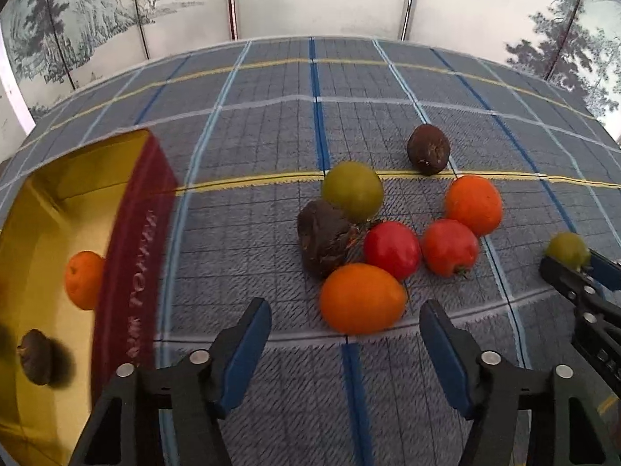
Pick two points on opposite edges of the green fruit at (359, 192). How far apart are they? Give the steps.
Physical size: about 3.5 cm
Opposite edges: (331, 169), (379, 209)
Size in the image = sqrt((379 - 331)^2 + (209 - 169)^2) = 62 px
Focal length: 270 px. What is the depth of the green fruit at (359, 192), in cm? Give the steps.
Distance from the camera = focal length * physical size / size in the image = 270 * 3.5 / 62 = 15.2 cm
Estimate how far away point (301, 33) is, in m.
0.621
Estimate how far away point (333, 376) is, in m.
0.117
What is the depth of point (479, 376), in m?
0.066
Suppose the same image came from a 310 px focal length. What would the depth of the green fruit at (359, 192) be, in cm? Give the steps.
Distance from the camera = focal length * physical size / size in the image = 310 * 3.5 / 62 = 17.5 cm
